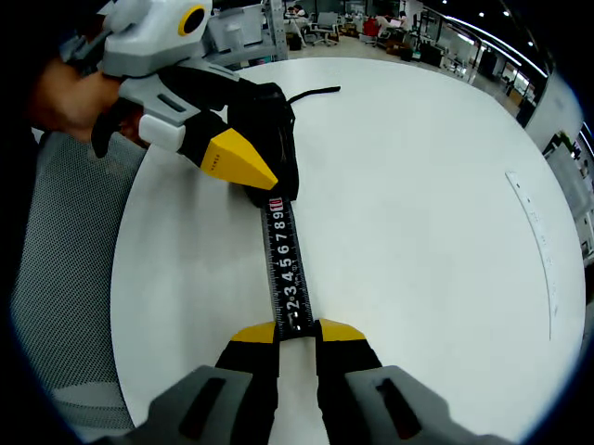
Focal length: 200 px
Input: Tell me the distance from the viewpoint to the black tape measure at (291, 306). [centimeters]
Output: 11.3 centimeters.
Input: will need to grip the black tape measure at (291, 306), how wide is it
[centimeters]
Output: 2.2 centimeters.
